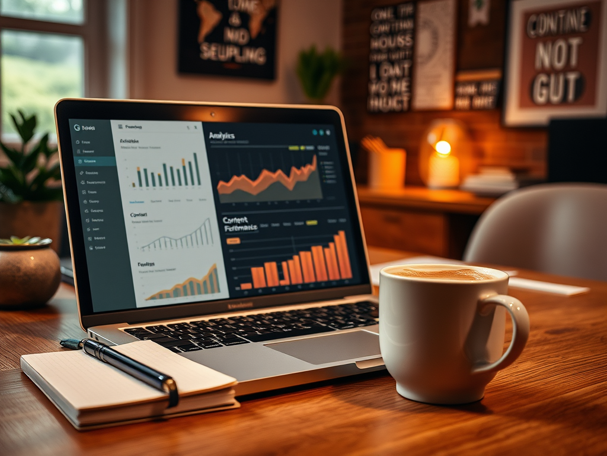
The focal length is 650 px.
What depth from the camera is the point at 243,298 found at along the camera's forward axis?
770mm

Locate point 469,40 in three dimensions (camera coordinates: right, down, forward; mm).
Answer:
(799, -898, 3125)

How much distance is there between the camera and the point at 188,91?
3320 mm

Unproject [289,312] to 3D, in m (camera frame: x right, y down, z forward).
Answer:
(-0.02, 0.10, 0.77)

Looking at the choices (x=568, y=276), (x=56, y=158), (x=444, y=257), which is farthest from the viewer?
(x=56, y=158)

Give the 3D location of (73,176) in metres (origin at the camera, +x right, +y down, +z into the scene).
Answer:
(-0.25, -0.06, 0.71)

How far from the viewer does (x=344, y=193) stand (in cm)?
89

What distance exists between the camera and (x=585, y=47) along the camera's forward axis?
2.67 meters

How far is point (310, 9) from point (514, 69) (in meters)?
1.28

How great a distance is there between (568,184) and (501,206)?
163 mm

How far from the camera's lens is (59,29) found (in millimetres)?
3078

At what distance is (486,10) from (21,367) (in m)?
2.90

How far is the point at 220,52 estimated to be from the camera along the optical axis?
335 centimetres

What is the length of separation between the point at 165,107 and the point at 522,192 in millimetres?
1030

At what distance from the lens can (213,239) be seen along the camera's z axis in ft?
2.55

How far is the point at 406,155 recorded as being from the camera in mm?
3469

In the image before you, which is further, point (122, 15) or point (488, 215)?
point (122, 15)

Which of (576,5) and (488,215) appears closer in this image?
(488,215)

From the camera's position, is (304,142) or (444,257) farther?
(444,257)

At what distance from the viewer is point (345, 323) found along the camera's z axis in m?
0.74

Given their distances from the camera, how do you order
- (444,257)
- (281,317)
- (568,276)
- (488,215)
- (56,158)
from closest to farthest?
(281,317) < (568,276) < (488,215) < (444,257) < (56,158)

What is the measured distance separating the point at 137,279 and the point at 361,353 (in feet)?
0.87

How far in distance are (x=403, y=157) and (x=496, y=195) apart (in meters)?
0.85
